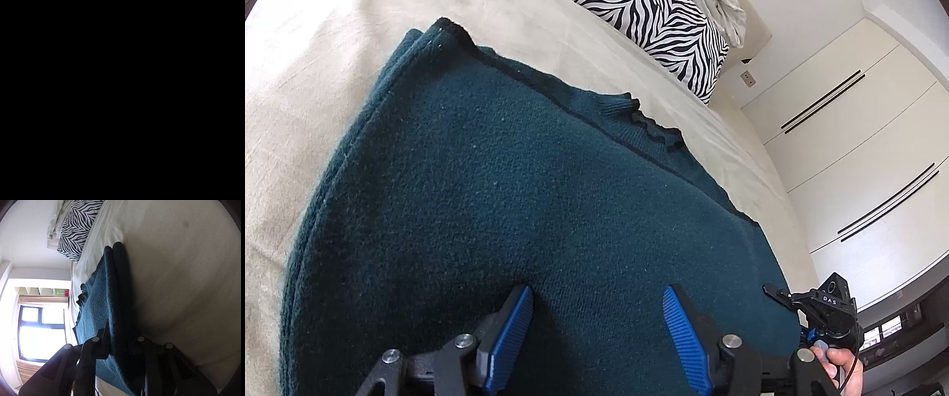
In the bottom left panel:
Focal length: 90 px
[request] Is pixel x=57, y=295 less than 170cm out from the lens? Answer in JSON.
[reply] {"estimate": false}
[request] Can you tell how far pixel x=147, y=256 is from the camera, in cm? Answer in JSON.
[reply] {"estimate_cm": 11}
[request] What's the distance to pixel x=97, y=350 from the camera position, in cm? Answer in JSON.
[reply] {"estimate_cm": 7}
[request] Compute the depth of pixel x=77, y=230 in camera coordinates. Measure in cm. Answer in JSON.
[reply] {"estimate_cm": 49}
